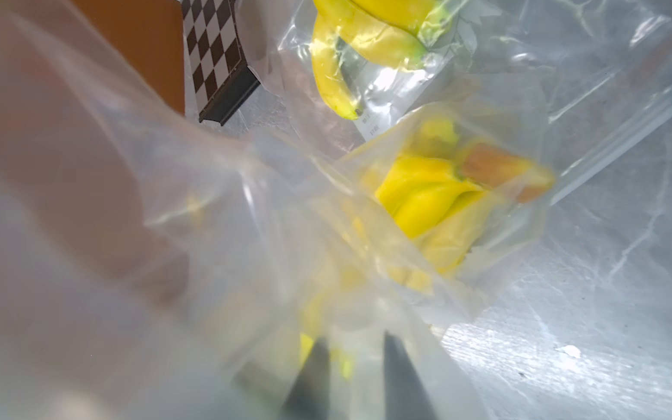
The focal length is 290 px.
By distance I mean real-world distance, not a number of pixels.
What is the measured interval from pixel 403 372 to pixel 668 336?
0.199 meters

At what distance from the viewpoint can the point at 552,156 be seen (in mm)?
192

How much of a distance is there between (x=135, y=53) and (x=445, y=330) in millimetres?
752

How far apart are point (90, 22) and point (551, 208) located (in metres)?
0.802

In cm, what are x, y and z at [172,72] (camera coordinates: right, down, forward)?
(-36.9, -29.4, 66.7)

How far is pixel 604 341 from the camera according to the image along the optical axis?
0.183 m

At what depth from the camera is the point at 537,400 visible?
0.212 metres

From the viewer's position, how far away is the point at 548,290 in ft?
0.661

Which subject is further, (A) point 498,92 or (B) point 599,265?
(A) point 498,92

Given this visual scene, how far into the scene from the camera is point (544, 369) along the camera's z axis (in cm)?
20.7

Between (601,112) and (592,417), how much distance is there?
0.188 meters

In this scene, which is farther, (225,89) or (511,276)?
(225,89)

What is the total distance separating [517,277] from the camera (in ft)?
0.706

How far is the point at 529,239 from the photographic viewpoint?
207 millimetres

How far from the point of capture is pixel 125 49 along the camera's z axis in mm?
609

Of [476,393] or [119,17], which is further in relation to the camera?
[119,17]

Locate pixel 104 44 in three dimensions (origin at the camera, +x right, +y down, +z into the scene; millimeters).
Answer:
(-447, -302, 577)
